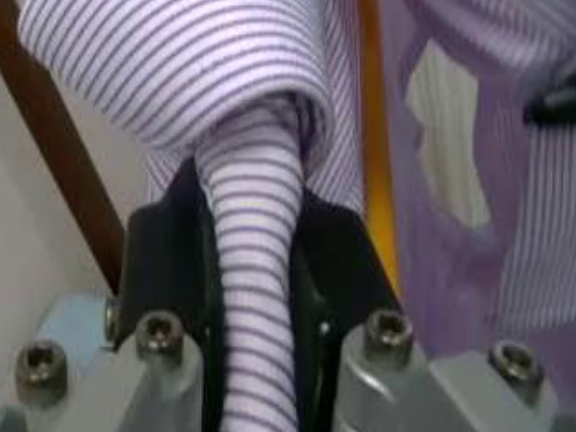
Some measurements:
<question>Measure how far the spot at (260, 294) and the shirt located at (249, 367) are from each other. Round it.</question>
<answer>1 centimeter</answer>
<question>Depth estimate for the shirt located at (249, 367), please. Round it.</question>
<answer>11 centimeters</answer>
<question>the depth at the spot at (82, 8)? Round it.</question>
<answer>12 centimeters</answer>
